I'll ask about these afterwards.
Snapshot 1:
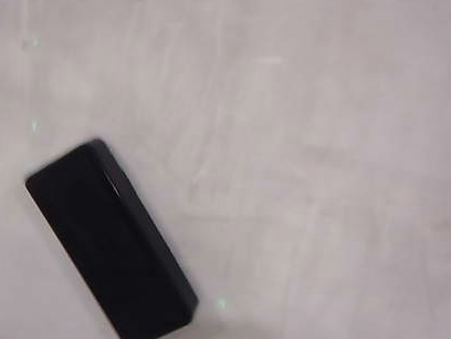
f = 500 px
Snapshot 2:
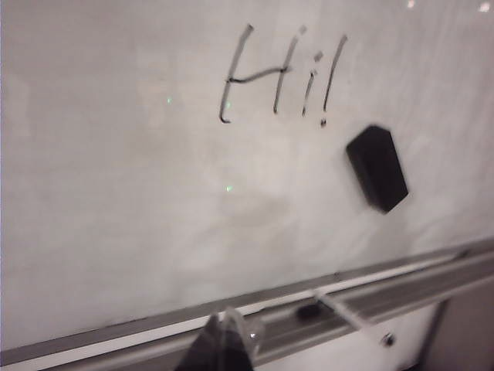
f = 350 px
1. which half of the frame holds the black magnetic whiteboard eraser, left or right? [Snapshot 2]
right
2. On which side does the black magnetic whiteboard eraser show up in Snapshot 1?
left
